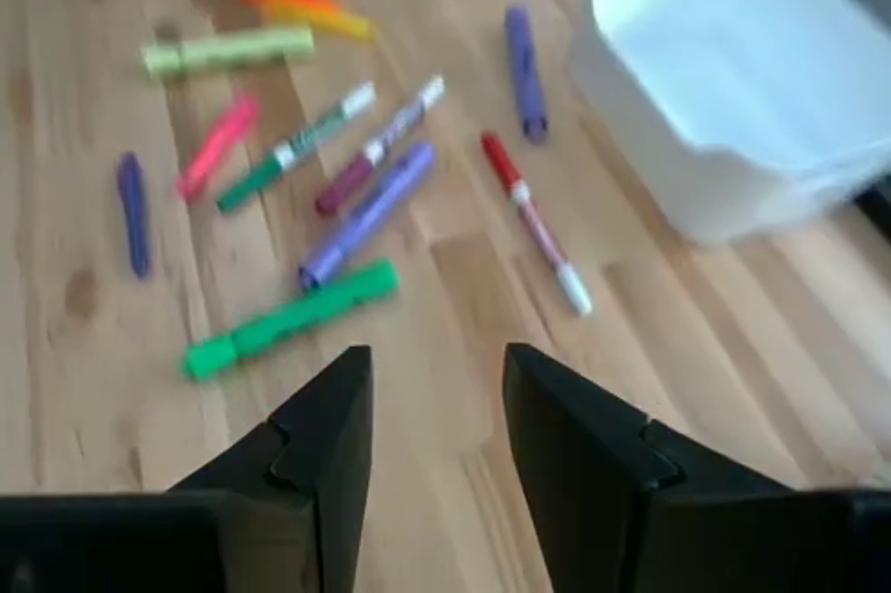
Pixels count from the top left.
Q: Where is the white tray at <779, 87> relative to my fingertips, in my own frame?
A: Right 25.5 cm; up 3.0 cm; forward 32.0 cm.
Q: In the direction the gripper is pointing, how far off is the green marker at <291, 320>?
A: 18.4 cm.
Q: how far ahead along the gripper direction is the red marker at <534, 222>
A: 24.9 cm.
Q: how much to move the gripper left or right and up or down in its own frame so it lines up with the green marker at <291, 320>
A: Left 6.2 cm; down 7.9 cm.
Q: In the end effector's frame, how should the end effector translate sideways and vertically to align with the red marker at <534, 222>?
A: Right 7.8 cm; down 4.4 cm.
